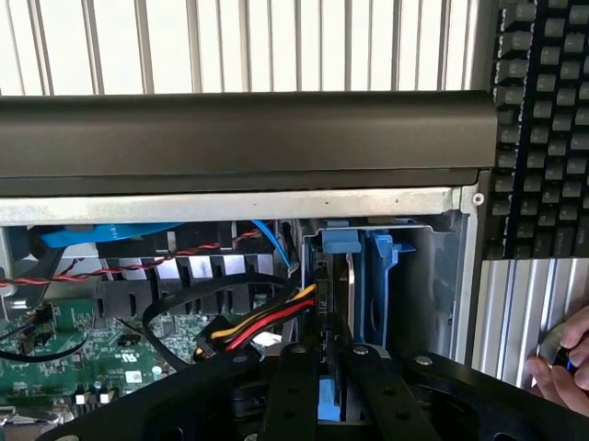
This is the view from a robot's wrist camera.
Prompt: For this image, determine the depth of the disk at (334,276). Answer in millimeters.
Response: 170 mm

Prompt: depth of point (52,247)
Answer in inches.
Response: 7.1 in

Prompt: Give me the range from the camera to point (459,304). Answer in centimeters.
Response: 15.9 cm

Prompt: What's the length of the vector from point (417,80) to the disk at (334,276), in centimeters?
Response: 21.5 cm

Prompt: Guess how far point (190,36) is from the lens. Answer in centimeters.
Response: 28.9 cm

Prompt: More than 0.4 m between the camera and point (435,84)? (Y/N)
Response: N

